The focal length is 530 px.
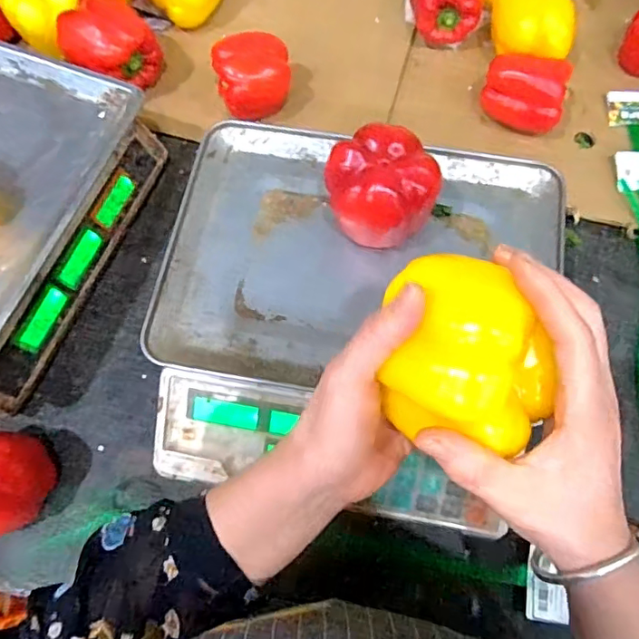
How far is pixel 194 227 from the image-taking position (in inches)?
18.95

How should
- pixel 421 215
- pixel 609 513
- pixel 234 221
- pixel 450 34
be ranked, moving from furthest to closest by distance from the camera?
pixel 450 34, pixel 234 221, pixel 421 215, pixel 609 513

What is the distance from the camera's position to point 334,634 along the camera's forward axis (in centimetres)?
24.6

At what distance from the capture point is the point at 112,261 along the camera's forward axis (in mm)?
593

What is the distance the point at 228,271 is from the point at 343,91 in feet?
0.99

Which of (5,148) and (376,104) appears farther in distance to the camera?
(376,104)

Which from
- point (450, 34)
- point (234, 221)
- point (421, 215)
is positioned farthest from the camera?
point (450, 34)

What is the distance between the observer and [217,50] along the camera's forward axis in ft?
1.85

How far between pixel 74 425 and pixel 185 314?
0.19m

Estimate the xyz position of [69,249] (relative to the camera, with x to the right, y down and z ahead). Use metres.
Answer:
(-0.244, -0.068, 0.531)

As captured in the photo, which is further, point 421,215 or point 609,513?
point 421,215

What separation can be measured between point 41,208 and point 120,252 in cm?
10.4

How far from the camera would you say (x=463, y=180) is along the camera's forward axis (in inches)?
19.04

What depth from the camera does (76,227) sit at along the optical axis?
0.53 meters

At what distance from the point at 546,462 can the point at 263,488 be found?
0.14 m

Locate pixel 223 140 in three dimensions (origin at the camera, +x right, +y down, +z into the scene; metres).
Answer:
(-0.090, -0.169, 0.507)

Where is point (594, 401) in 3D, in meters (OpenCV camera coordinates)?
(0.124, 0.037, 0.232)

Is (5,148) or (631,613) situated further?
(5,148)

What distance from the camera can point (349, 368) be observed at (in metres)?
0.25

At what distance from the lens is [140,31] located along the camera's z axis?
588mm

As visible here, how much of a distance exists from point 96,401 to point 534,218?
46.3cm

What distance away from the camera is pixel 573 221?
563 millimetres

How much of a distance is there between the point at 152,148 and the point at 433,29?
0.35 meters
